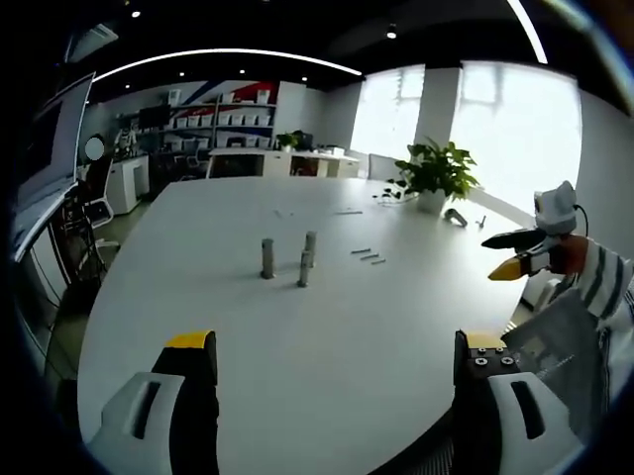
Input: For this image, determine the depth of pixel x=305, y=311.
a) 28.4 centimeters
b) 13.1 centimeters
Output: a
Input: Using depth, how far is pixel x=227, y=249 from pixel x=477, y=326?
a) 181.4 centimeters
b) 95.2 centimeters
c) 26.2 centimeters
d) 49.9 centimeters
Output: d
Input: Pixel x=477, y=326 closer than pixel x=365, y=143?
a) Yes
b) No
Output: a
Input: Is pixel x=303, y=416 or is pixel x=168, y=127 the farther one from the camera?
a) pixel x=168, y=127
b) pixel x=303, y=416
Output: a
Input: whats closer to the camera pixel x=262, y=158 or pixel x=227, y=249
a) pixel x=262, y=158
b) pixel x=227, y=249
Output: b
